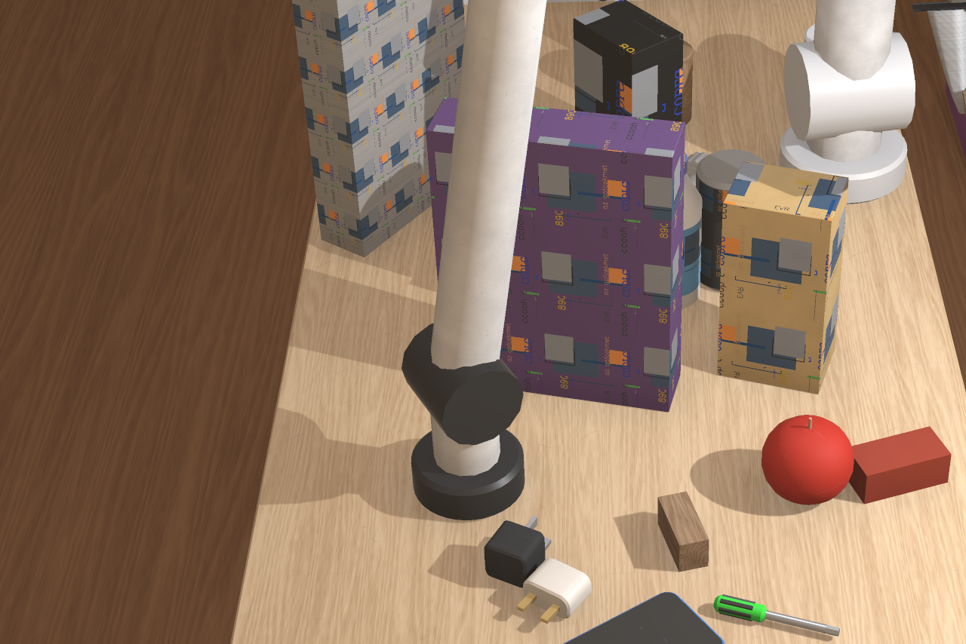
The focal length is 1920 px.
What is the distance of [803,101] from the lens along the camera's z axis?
1867 mm

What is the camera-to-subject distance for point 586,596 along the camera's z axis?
1.489 metres

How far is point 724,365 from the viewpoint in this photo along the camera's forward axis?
1.696 m

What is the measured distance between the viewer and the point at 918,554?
1.518m

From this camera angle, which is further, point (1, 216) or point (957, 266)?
point (1, 216)

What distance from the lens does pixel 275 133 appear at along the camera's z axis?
3.519 metres

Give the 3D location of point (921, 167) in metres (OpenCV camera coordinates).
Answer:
(0.760, -0.268, 3.326)

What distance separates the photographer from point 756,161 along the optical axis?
5.754 ft

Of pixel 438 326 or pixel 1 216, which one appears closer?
pixel 438 326

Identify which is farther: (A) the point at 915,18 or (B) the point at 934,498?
(A) the point at 915,18

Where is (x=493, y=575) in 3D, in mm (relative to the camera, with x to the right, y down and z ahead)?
(8, 200, 1517)

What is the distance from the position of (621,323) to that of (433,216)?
0.600ft

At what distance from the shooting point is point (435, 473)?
5.150 ft

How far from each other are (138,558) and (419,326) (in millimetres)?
1021

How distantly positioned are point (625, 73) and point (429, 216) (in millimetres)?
242

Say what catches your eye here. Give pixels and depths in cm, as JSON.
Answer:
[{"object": "charger", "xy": [555, 590], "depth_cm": 147.3}]

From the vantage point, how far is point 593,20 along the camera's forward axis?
1902mm

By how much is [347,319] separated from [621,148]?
38.9cm
